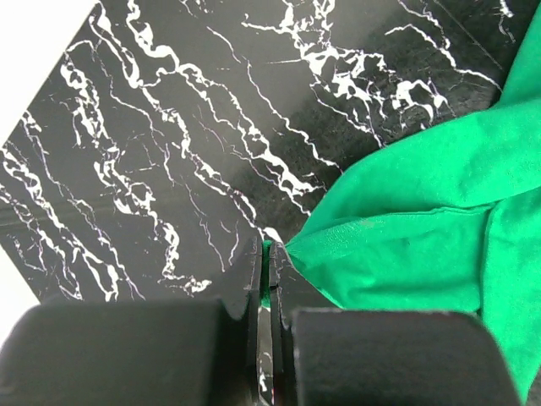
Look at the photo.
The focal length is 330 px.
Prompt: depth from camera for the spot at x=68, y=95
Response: Approx. 0.406 m

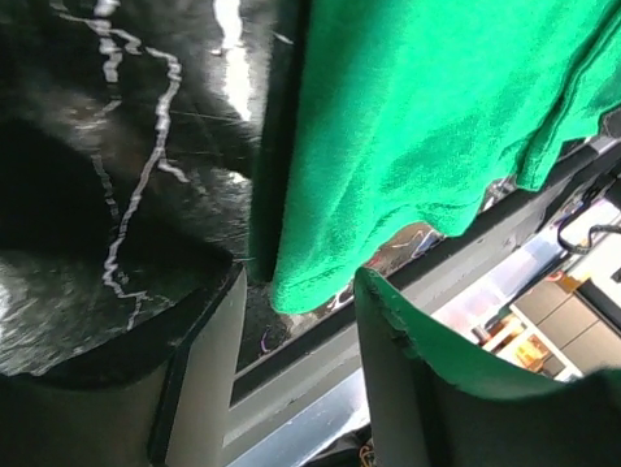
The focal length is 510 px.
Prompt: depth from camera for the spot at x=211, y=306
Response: Approx. 0.112 m

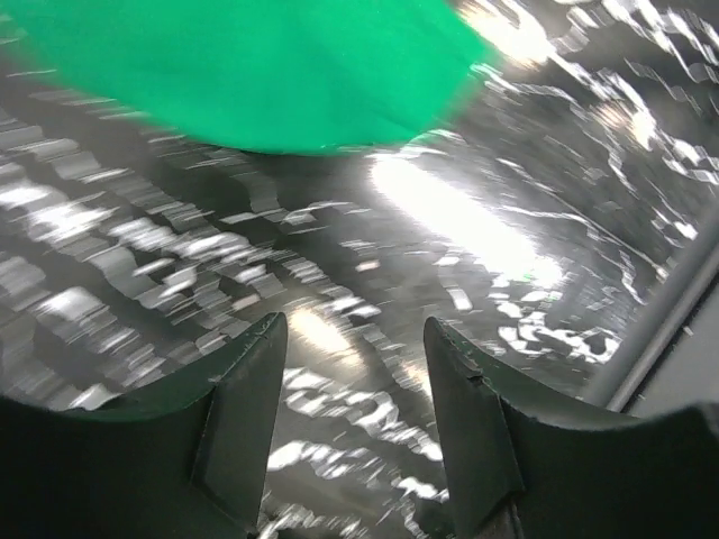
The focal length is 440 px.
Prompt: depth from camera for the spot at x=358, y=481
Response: Approx. 0.337 m

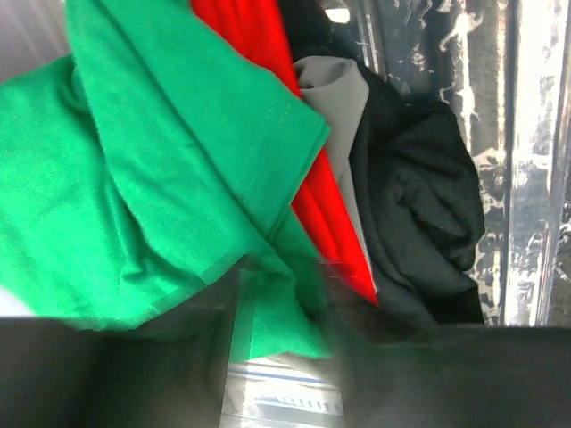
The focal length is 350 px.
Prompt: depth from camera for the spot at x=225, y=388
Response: Approx. 0.072 m

